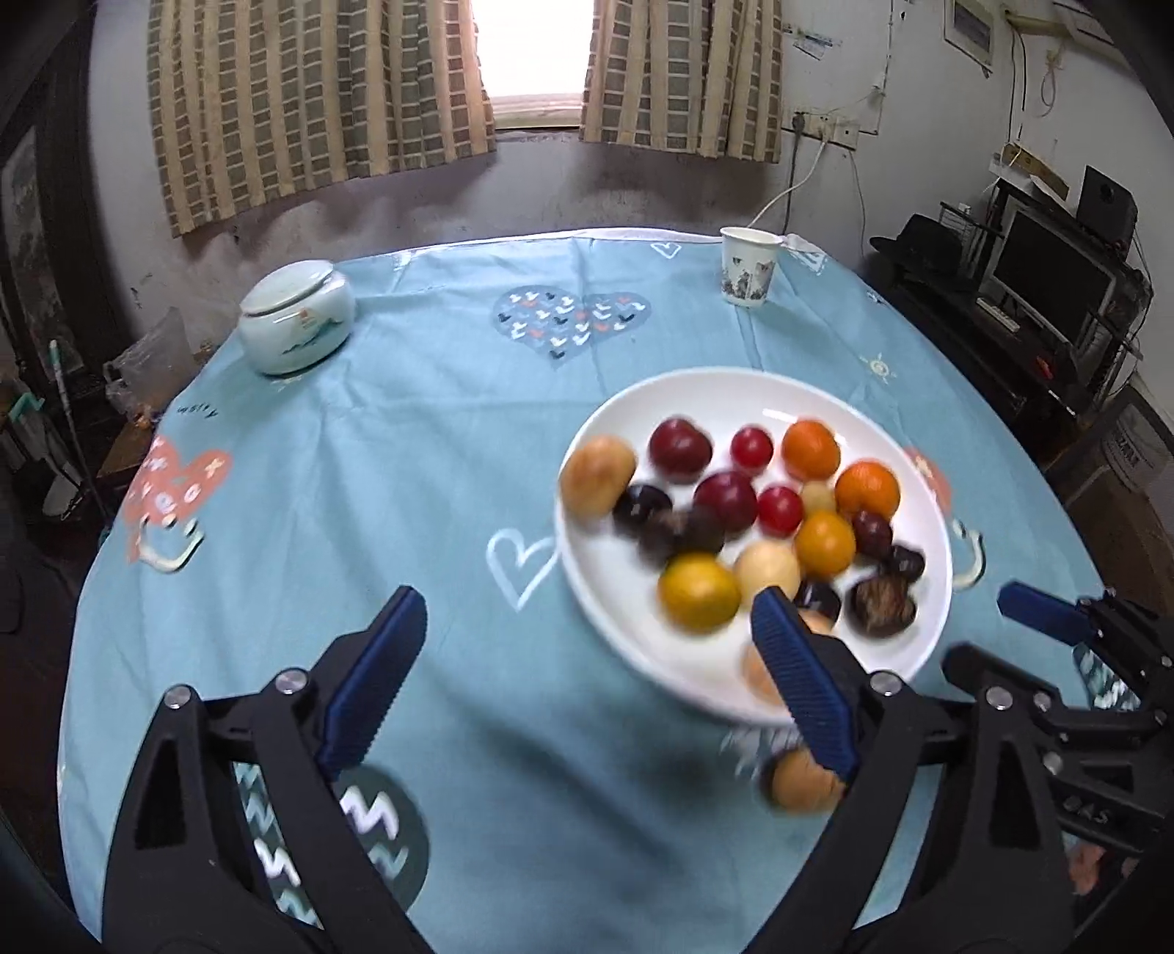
Prompt: If objects were handed over in order from the top of the image to the bottom, which of the small brownish-yellow round fruit at (593, 478) or the paper cup would be handed over last?
Response: the small brownish-yellow round fruit

Prompt: Trimming the image upward from its lower edge, which of the small brownish-yellow round fruit at (593, 478) or the paper cup is the first to be trimmed off?
Response: the small brownish-yellow round fruit

Prompt: Suppose a laser rangefinder on the camera measures both. Which reflection returns later, the paper cup or the small brownish-yellow round fruit at (593, 478)?
Response: the paper cup

